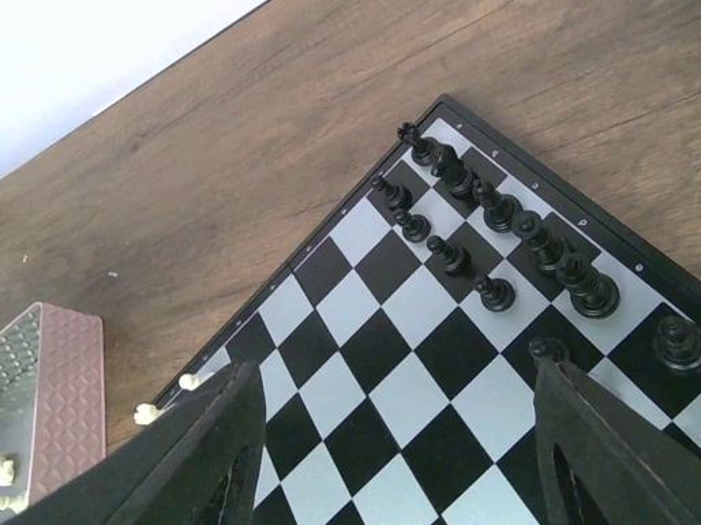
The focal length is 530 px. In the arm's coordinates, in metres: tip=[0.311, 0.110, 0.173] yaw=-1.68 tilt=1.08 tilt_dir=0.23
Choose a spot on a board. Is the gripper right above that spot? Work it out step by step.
Board: at (397, 383)
Spot straight below the gripper: (606, 465)
Error right in the image ~ -0.087 m
Error up in the image ~ 0.037 m
Image right, in the arm's axes = (cos(yaw), sin(yaw)) = (cos(-1.68), sin(-1.68)) = (-0.109, -0.994)
Image up, in the arm's axes = (-sin(yaw), cos(yaw)) = (0.994, -0.109)
Move = error right * image right + error up * image up = -0.087 * (-0.109, -0.994) + 0.037 * (0.994, -0.109) = (0.046, 0.082) m
Goal = tip + move = (0.311, 0.110) + (0.046, 0.082) = (0.357, 0.192) m
Length of the move = sqrt(0.046**2 + 0.082**2) = 0.094 m
Lined up (within 0.02 m)? 0.094 >= 0.02, so no
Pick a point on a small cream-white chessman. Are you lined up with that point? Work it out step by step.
Small cream-white chessman: at (145, 408)
Spot straight below the gripper: (606, 465)
Error right in the image ~ -0.238 m
Error up in the image ~ 0.033 m
Image right, in the arm's axes = (cos(yaw), sin(yaw)) = (cos(-1.68), sin(-1.68)) = (-0.109, -0.994)
Image up, in the arm's axes = (-sin(yaw), cos(yaw)) = (0.994, -0.109)
Move = error right * image right + error up * image up = -0.238 * (-0.109, -0.994) + 0.033 * (0.994, -0.109) = (0.059, 0.233) m
Goal = tip + move = (0.311, 0.110) + (0.059, 0.233) = (0.370, 0.343) m
Length of the move = sqrt(0.059**2 + 0.233**2) = 0.240 m
Lined up (within 0.02 m)? 0.240 >= 0.02, so no
